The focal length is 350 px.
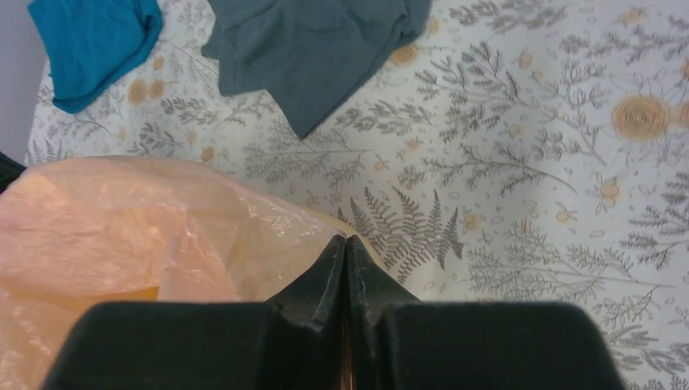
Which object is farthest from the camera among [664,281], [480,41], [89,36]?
[89,36]

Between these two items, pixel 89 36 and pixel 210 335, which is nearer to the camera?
pixel 210 335

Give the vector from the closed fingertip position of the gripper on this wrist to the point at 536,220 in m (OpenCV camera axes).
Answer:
(0.171, 0.001, 0.166)

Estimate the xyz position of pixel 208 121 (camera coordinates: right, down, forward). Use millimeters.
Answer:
(-184, -102, 461)

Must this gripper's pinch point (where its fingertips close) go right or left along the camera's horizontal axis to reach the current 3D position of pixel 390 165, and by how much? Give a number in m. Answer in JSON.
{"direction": "right", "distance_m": 0.045}

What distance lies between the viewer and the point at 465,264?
0.33m

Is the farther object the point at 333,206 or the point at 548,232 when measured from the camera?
the point at 333,206

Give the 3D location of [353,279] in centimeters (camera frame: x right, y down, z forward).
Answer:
(0.2, 2.2, 9.5)

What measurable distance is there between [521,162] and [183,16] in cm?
48.6

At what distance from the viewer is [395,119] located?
0.37m

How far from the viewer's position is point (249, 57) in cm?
42.0

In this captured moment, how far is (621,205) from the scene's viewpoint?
0.962 ft

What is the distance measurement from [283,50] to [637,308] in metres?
0.43

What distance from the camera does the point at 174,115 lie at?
484 millimetres

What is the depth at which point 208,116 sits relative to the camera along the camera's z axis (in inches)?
18.19

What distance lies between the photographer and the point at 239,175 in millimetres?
435

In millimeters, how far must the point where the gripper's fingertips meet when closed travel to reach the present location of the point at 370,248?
218

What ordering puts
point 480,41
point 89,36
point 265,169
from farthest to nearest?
point 89,36 > point 265,169 > point 480,41

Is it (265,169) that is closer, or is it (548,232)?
(548,232)

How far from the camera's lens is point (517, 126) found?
1.075 feet

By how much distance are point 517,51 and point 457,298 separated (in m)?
0.24

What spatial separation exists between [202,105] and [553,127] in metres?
0.41

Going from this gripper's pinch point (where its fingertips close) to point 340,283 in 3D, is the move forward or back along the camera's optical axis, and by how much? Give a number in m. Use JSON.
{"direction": "back", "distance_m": 0.053}

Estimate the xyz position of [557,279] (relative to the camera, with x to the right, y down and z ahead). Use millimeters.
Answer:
(184, 70, 305)

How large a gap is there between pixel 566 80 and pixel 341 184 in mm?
236

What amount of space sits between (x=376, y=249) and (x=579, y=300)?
0.608 feet

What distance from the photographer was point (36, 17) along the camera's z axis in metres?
0.57
